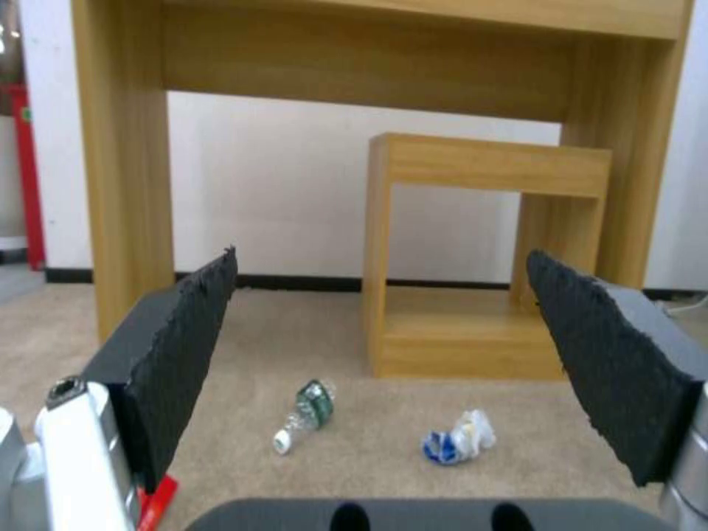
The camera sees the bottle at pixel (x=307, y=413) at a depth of 733 millimeters.
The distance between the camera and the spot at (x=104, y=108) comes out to 764 millimeters.
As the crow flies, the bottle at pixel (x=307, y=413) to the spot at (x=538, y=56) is 1066 millimeters.
